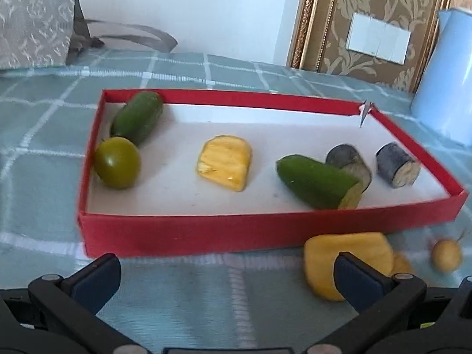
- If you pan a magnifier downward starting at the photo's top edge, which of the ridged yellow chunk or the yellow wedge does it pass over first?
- The ridged yellow chunk.
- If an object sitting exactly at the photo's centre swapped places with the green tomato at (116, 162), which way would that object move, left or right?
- Left.
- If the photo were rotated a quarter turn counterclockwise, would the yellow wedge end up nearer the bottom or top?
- Top.
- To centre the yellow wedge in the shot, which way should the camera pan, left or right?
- Right.
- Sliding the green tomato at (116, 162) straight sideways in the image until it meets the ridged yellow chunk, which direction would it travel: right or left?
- Right.
